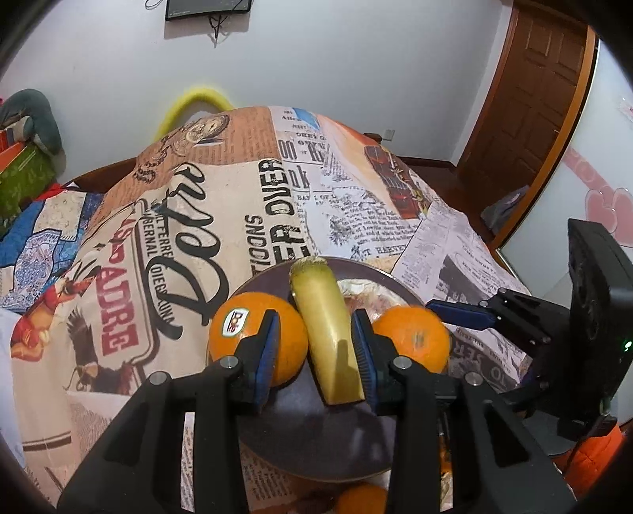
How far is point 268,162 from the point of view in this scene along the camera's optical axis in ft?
1.189

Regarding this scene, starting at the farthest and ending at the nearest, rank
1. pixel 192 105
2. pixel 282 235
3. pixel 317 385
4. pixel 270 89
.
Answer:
pixel 270 89
pixel 192 105
pixel 282 235
pixel 317 385

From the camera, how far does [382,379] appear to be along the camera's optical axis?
7.1 cm

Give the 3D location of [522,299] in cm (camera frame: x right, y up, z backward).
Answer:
(16.6, -3.6, -14.3)

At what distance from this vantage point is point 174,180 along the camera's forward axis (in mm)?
292

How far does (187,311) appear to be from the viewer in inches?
7.30

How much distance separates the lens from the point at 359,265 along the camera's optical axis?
0.234 m

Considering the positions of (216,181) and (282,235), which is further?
(216,181)

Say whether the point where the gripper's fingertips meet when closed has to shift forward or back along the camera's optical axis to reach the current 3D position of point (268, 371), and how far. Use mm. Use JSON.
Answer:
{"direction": "back", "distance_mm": 46}

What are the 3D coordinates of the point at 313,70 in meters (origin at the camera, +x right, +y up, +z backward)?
(-0.020, 1.004, -1.050)

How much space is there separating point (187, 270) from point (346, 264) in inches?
6.31

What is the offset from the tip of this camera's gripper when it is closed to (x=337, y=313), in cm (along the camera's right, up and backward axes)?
(1.4, -0.7, -3.9)

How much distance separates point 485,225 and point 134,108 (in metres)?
2.330

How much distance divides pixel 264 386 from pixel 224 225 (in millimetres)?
236

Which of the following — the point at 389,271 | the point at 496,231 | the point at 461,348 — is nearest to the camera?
the point at 461,348

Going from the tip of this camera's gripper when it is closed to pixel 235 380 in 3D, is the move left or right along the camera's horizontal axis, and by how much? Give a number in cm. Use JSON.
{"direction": "left", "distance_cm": 2.8}

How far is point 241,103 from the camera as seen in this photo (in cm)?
106.4

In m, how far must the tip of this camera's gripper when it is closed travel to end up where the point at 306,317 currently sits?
0.040

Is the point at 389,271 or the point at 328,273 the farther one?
the point at 389,271

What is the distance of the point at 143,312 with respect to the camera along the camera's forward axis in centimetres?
17.7

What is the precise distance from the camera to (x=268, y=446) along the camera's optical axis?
12.0 cm

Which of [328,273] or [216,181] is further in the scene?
[216,181]

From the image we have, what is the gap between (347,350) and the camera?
0.153 m

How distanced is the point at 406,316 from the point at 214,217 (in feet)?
0.806

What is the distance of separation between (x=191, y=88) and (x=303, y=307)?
4.206 ft

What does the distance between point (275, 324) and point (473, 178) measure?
2.296m

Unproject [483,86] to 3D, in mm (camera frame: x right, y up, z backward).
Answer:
(1406, 1427, -1317)
